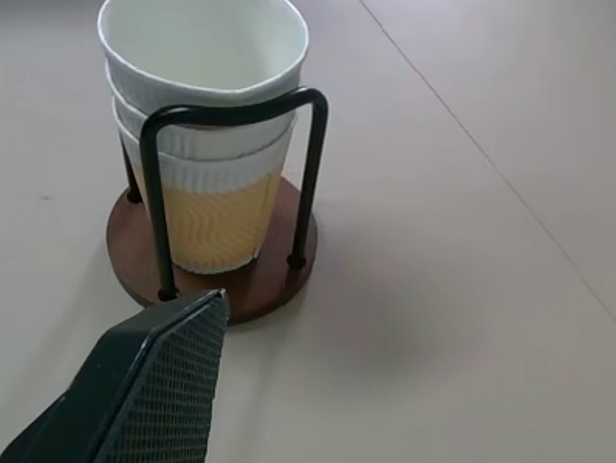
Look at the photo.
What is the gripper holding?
nothing that can be seen
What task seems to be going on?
handling paper cups in a holder
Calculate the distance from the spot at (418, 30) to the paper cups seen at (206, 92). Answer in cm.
32.1 centimeters
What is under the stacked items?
a round brown wooden base
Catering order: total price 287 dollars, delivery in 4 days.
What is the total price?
287 dollars
